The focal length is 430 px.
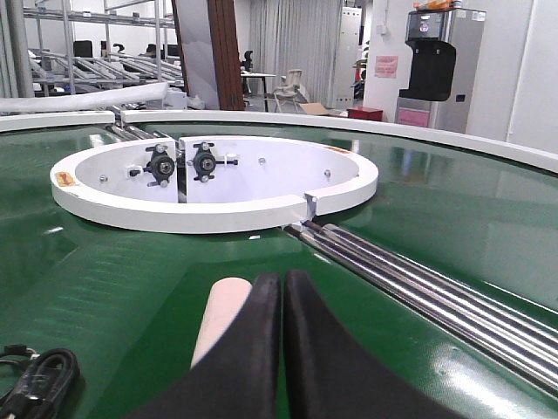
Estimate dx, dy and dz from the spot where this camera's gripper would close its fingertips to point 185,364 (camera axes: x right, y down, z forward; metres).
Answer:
(-0.082, 0.116, 0.253)

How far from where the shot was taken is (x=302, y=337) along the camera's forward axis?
0.278ft

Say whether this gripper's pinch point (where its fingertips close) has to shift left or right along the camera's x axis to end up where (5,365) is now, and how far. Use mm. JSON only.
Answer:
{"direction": "left", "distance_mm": 229}

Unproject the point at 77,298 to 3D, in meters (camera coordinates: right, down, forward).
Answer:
(-0.217, 0.111, 0.464)

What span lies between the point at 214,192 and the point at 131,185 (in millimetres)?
235

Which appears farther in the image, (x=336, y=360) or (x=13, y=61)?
(x=13, y=61)

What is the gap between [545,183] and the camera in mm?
994

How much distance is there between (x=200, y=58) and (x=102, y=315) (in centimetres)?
190.3

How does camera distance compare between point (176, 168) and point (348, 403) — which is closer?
point (348, 403)

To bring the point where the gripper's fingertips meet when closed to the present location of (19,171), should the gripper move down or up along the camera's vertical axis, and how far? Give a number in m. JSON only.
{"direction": "up", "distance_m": 0.077}

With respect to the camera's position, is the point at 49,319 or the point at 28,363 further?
the point at 49,319

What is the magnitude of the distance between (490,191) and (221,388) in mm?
959

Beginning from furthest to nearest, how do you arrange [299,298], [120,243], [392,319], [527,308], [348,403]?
[120,243]
[527,308]
[392,319]
[299,298]
[348,403]

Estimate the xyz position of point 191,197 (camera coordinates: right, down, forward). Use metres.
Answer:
(-0.237, 0.009, 1.144)

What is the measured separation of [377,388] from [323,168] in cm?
101.8

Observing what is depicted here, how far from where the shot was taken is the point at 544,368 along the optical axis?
0.391 meters

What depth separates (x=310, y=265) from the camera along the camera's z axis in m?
0.558

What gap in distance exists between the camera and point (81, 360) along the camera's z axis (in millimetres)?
381

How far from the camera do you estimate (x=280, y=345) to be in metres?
0.093

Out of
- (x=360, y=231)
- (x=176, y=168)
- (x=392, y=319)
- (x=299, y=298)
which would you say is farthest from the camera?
(x=176, y=168)

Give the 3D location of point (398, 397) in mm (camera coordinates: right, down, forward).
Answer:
(18, 32, 68)

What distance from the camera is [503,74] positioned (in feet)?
10.522

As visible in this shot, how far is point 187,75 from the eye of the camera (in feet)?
7.730

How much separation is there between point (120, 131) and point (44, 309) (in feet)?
3.347

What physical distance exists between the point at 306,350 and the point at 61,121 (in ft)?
4.984

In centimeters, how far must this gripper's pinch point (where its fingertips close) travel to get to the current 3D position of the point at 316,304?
2.3

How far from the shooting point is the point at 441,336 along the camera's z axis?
17.19 inches
